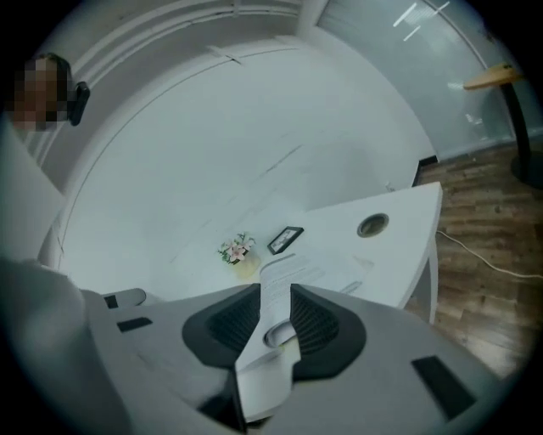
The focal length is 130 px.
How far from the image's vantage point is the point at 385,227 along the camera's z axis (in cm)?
18.1

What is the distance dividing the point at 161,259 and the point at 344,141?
4.626 feet

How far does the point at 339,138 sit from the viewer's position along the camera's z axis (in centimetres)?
77.9

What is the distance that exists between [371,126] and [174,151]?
159.6 centimetres

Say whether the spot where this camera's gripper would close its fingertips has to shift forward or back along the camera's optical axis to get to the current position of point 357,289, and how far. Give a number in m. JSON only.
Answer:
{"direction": "forward", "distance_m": 0.034}

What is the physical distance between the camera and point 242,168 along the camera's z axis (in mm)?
656

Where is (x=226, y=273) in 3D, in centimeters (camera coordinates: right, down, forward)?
(-24.3, 27.8, 62.8)

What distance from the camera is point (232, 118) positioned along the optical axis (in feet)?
2.142

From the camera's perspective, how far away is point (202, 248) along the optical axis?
609mm

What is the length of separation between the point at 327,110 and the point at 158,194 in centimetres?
130.0

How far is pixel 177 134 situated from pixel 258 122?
50.8cm

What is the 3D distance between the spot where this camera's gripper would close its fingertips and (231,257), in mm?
392

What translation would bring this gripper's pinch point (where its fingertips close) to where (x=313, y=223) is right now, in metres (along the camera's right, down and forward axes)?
(0.160, -0.040, 0.367)

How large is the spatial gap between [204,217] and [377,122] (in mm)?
1725

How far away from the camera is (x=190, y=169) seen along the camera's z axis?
607mm

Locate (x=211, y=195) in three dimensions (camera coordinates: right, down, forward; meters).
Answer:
(-0.320, -0.129, 0.625)

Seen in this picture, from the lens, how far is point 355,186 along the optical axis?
2.568 feet

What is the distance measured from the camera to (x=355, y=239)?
0.226 meters

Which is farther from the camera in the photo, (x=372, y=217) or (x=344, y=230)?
(x=344, y=230)

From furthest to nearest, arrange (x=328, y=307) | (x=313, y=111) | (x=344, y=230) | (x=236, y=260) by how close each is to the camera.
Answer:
(x=313, y=111) → (x=236, y=260) → (x=344, y=230) → (x=328, y=307)

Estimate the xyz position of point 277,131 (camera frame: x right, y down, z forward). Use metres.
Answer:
(0.024, -0.550, 0.698)

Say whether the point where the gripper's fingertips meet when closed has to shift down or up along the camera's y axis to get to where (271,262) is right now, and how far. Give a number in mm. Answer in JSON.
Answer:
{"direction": "down", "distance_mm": 61}

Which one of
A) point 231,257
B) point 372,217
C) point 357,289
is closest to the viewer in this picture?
point 357,289

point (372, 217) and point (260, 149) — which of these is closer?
point (372, 217)

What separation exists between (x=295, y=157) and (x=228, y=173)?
398mm

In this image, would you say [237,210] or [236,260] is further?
[237,210]

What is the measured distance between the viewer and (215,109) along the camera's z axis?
2.084 feet
